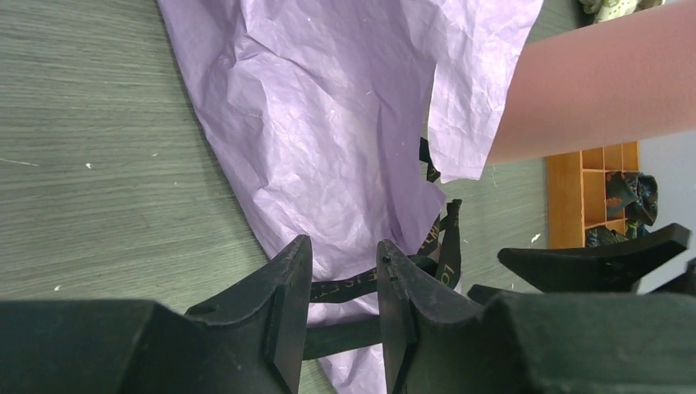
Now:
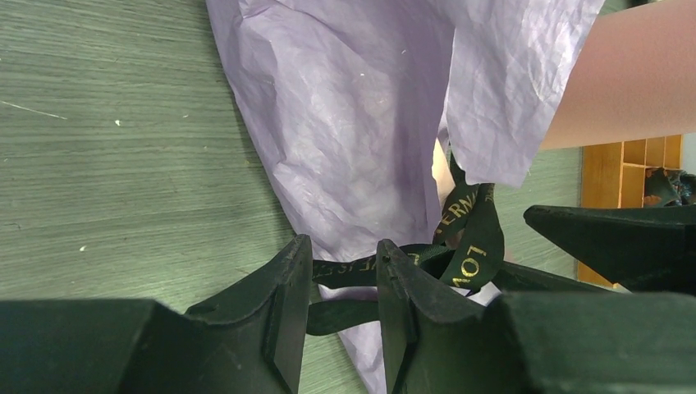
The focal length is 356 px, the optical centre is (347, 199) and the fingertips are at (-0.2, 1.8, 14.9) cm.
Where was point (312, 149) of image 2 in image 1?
[291, 175]
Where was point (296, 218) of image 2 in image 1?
[273, 241]
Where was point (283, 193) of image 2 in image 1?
[262, 217]
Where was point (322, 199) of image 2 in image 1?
[297, 220]
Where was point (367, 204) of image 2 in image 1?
[336, 223]
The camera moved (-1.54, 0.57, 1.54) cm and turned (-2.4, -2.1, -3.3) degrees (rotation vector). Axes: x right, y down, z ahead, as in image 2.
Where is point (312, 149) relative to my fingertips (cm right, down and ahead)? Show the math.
Same point in image 1: (291, 175)
Lens distortion: small
With the camera's turn undone = (291, 175) rotated by (2.4, 2.1, 3.3) degrees = (306, 157)
Shift in y = 157 − 149 = 8 px, too small to triangulate
Estimated depth ≈ 21.4 cm
Right of the camera = (x − centre x) × depth / focal length = (312 − 347) × 21.4 / 356 = -2.1 cm
Down from the camera = (y − centre y) × depth / focal length = (149 − 199) × 21.4 / 356 = -3.0 cm
Offset = (right, down, depth) − fingertips = (-2.1, -3.0, 21.4) − (-0.2, 1.8, 14.9) = (-1.9, -4.8, 6.5) cm
Between the fingers? no
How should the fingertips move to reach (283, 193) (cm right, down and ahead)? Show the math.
Same point in image 1: (262, 217)
Lens distortion: small
With the camera's turn undone = (262, 217) rotated by (2.4, 2.1, 3.3) degrees = (275, 197)
Shift in x = 275 − 283 = -8 px, too small to triangulate
Estimated depth ≈ 22.3 cm
Right of the camera = (x − centre x) × depth / focal length = (283 − 347) × 22.3 / 356 = -4.0 cm
Down from the camera = (y − centre y) × depth / focal length = (193 − 199) × 22.3 / 356 = -0.4 cm
Offset = (right, down, depth) − fingertips = (-4.0, -0.4, 22.3) − (-0.2, 1.8, 14.9) = (-3.8, -2.2, 7.4) cm
Between the fingers? no
